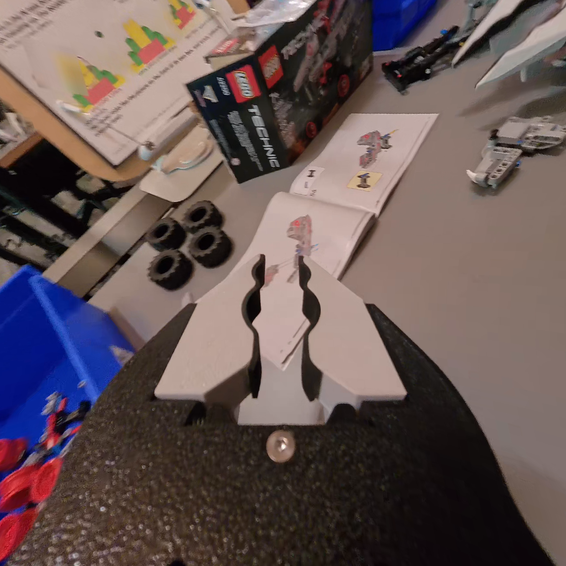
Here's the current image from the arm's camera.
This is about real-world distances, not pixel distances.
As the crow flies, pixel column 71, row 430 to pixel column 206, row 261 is 9in.
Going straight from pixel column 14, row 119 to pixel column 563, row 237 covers 72in.
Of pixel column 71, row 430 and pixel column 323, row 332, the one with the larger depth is pixel column 71, row 430.
